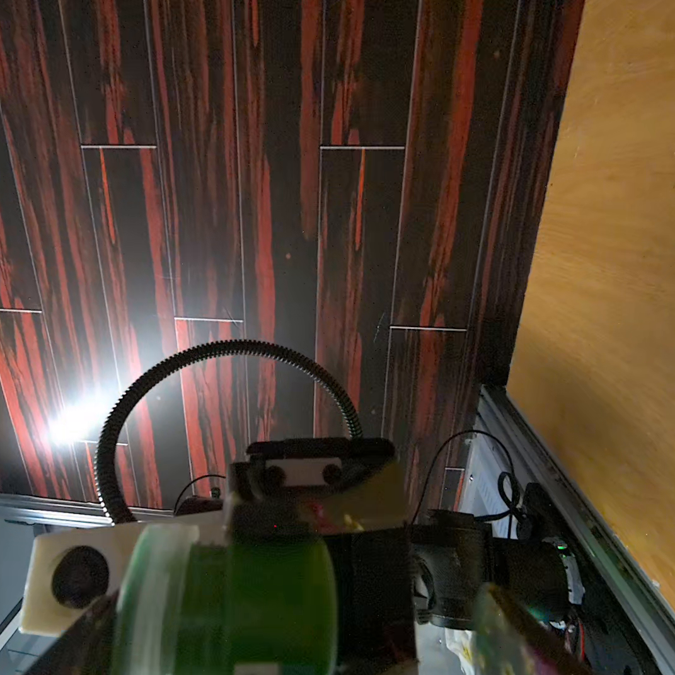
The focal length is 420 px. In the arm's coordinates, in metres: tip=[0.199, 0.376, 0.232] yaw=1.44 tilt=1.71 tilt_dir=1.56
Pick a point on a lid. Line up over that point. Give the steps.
Lid: pixel (149, 610)
Spot straight below the gripper: right of the image
Offset right in the image ≈ -0.014 m
Offset up in the image ≈ -0.019 m
Image right, in the arm's axes = (cos(yaw), sin(yaw)) = (cos(1.44), sin(1.44)) = (0.130, 0.991)
Image up, in the arm's axes = (-sin(yaw), cos(yaw)) = (-0.991, 0.130)
Move = offset right × image right + offset up × image up = -0.014 × (0.130, 0.991) + (-0.019) × (-0.991, 0.130) = (0.017, -0.016) m
Target = tip + move = (0.199, 0.376) + (0.017, -0.016) = (0.216, 0.360) m
Length of the move = √(0.017² + (-0.016)²) = 0.023 m
Lined up before moving (within 0.02 m)? 0.023 ≥ 0.02, so no
